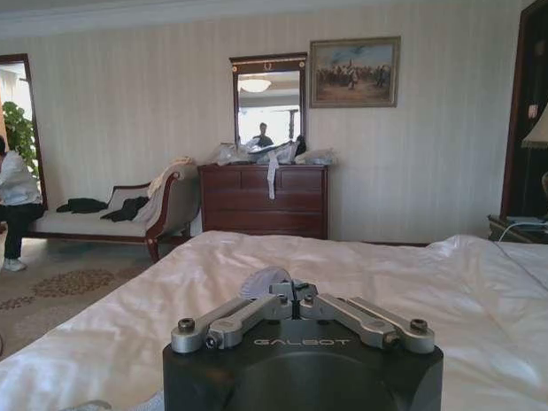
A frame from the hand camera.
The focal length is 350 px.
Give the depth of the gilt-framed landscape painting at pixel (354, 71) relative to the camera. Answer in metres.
3.25 m.
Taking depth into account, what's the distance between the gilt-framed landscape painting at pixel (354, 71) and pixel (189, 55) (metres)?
1.66 m.
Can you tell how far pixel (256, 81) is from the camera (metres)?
3.39 m.
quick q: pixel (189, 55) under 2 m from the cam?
No.
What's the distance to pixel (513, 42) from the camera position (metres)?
2.98 m.
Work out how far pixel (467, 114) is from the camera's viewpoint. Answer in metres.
3.14 m.
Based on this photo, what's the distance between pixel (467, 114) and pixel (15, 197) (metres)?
4.28 m.
